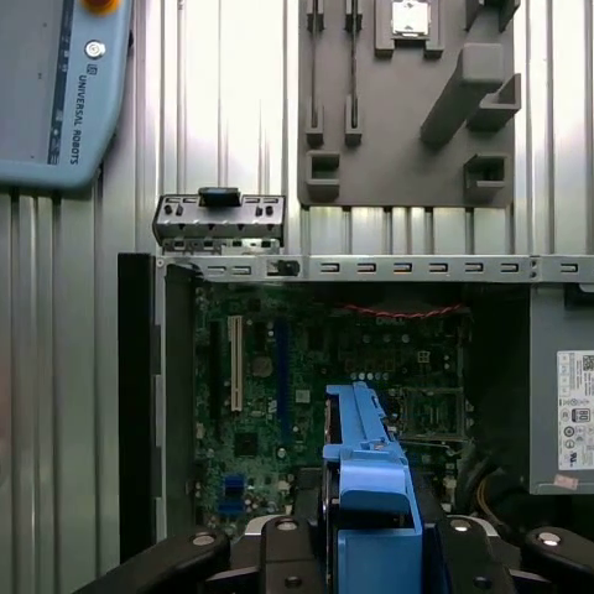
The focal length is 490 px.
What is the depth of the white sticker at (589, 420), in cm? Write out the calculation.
Real size: about 7.7 cm
Opposite edges: (589, 352), (589, 469)
Size in the image = 469 - 352 = 117 px
Depth = focal length * real size / size in the image = 490 * 7.7 / 117 = 32.2 cm
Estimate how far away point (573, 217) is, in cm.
47.5
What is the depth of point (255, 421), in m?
0.451
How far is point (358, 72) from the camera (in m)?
0.463
